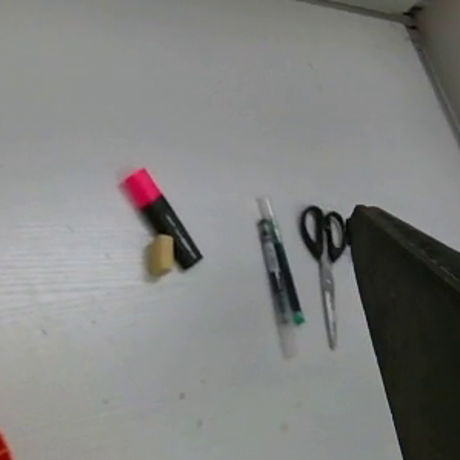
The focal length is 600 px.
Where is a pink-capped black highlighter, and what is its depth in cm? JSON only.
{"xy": [142, 188], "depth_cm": 57.1}
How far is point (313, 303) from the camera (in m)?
0.633
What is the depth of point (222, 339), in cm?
55.8
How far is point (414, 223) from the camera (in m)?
0.779
